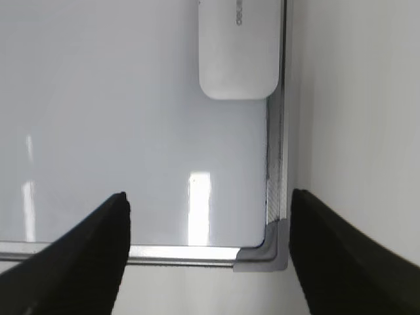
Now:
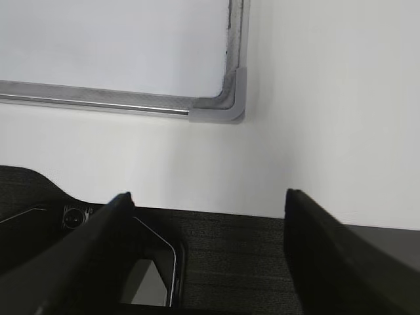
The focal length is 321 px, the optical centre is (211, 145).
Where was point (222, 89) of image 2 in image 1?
[264, 238]
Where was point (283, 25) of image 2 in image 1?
[323, 165]
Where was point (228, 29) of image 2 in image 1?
[267, 179]
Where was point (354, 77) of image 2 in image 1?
[397, 216]
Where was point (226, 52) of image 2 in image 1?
[265, 202]
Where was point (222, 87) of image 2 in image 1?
[263, 236]
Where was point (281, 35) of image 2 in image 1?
[320, 176]
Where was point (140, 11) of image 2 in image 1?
[179, 164]
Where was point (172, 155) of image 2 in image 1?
[220, 295]
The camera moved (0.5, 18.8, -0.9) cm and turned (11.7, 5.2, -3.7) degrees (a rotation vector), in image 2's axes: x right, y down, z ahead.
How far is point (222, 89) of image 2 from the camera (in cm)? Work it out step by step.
In image 1: (264, 238)
Lens distortion: small
With the camera's turn undone = (264, 238) rotated by (-11.7, -5.2, 3.7) degrees = (229, 316)
Parallax in y = 316 - 89 = 227 px
Pixels from centre = 316 - 145 = 171 px
Depth = (focal length * move down - pixels from centre * move ahead) / parallax = (321 * 18.8 - 171 * (-0.9)) / 227 = (6034.8 - (-153.9)) / 227 = 6188.7 / 227 = 27.3 cm
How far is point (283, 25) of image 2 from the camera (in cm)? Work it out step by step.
In image 1: (323, 165)
Lens distortion: small
With the camera's turn undone = (323, 165) rotated by (-11.7, -5.2, 3.7) degrees = (291, 238)
Parallax in y = 238 - 25 = 213 px
Pixels from centre = 238 - 145 = 93 px
Depth = (focal length * move down - pixels from centre * move ahead) / parallax = (321 * 18.8 - 93 * (-0.9)) / 213 = (6034.8 - (-83.7)) / 213 = 6118.5 / 213 = 28.7 cm
